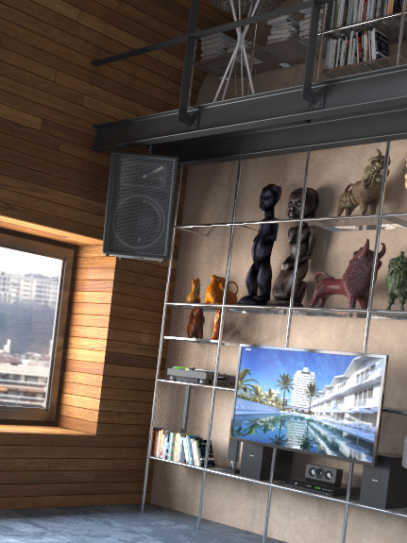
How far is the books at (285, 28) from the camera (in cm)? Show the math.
Opposite edges: (271, 27), (299, 27)
Physical size ≈ 19.7 cm
Size in pixels = 299 - 271 = 28 px
Focal length ≈ 840 px
Depth = focal length * physical size / size in pixels = 840 * 19.7 / 28 = 591.0 cm
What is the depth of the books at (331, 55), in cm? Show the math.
Opposite edges: (332, 38), (328, 69)
Physical size ≈ 20.4 cm
Size in pixels = sqrt((332 - 328)^2 + (69 - 38)^2) = 31 px
Depth = focal length * physical size / size in pixels = 840 * 20.4 / 31 = 552.8 cm
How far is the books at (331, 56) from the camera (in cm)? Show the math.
Opposite edges: (332, 39), (329, 69)
Physical size ≈ 20.2 cm
Size in pixels = sqrt((332 - 329)^2 + (69 - 39)^2) = 30 px
Depth = focal length * physical size / size in pixels = 840 * 20.2 / 30 = 565.6 cm
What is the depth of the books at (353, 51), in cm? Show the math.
Opposite edges: (354, 35), (352, 64)
Physical size ≈ 18.8 cm
Size in pixels = sqrt((354 - 352)^2 + (64 - 35)^2) = 29 px
Depth = focal length * physical size / size in pixels = 840 * 18.8 / 29 = 544.6 cm
